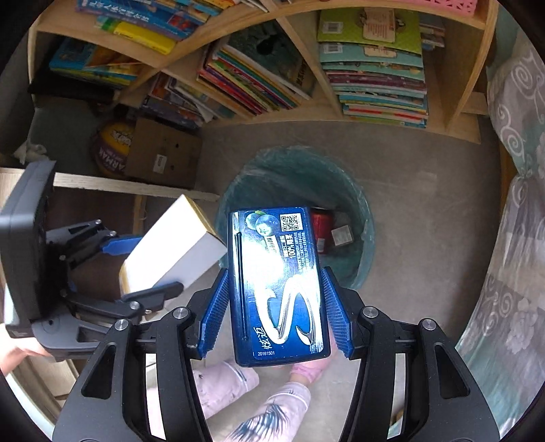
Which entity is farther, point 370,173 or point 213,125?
point 213,125

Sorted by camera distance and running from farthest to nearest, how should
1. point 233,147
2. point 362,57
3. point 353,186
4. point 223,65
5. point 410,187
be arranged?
point 233,147 → point 410,187 → point 223,65 → point 362,57 → point 353,186

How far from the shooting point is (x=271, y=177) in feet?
1.098

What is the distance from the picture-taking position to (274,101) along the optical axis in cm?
53.0

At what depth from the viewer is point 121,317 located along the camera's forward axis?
0.105m

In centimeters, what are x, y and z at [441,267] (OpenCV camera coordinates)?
(40.2, 11.1, 37.8)

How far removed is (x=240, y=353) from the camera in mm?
90

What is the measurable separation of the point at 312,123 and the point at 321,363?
67.2cm

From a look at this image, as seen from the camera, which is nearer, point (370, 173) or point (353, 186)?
point (353, 186)

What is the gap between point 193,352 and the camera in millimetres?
63

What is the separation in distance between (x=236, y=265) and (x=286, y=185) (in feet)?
0.891

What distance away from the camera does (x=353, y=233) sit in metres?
0.453

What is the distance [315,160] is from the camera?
0.264 m

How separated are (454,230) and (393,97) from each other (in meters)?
0.339

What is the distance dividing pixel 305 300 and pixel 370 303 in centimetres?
45.4

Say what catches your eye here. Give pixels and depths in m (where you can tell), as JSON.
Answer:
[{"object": "trash bin", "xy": [361, 258]}, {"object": "red wrapper", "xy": [322, 227], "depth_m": 0.469}, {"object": "white box", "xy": [173, 251], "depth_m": 0.151}]

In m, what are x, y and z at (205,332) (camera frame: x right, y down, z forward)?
(-0.028, 0.044, 0.071)

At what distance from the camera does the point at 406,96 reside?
0.309m
